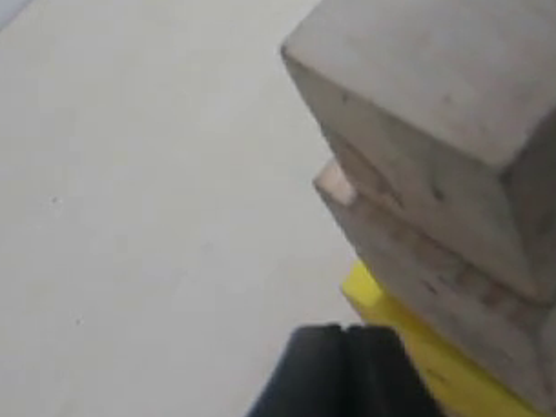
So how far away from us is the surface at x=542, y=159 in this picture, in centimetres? About 10.6cm
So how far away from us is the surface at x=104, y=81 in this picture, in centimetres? About 47.2cm
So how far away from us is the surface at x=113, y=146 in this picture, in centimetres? About 44.6cm
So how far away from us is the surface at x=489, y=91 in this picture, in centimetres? About 10.7cm
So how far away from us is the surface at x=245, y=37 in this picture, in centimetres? About 45.5cm
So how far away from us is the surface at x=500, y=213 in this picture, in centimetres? About 11.4cm
